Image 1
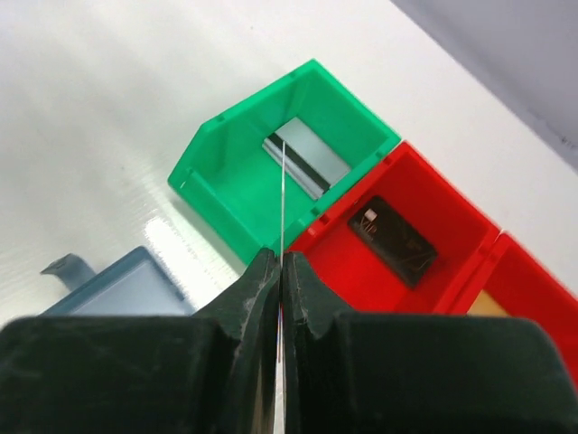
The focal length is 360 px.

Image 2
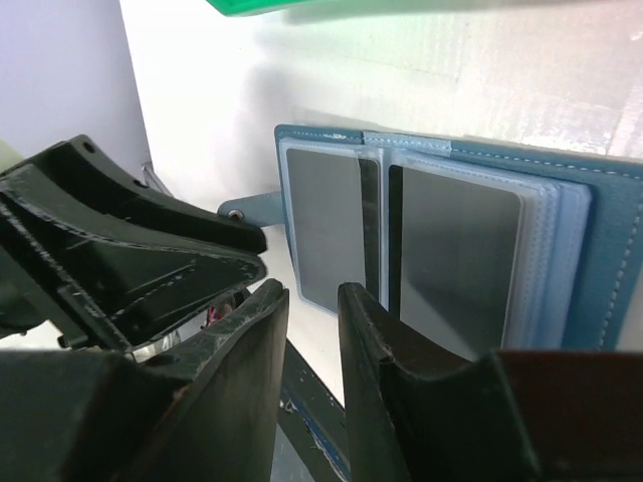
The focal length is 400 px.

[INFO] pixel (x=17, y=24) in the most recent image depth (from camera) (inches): 19.2
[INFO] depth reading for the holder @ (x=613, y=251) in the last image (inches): 3.7
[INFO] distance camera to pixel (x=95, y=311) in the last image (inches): 7.3
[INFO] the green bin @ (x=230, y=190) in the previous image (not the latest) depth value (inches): 14.0
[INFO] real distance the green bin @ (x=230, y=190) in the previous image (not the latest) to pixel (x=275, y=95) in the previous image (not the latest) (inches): 4.0
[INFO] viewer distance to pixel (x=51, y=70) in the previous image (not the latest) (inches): 14.5
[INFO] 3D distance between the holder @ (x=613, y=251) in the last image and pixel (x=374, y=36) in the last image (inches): 4.2
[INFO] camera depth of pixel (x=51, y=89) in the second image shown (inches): 21.1
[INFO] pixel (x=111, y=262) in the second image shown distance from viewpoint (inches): 7.3
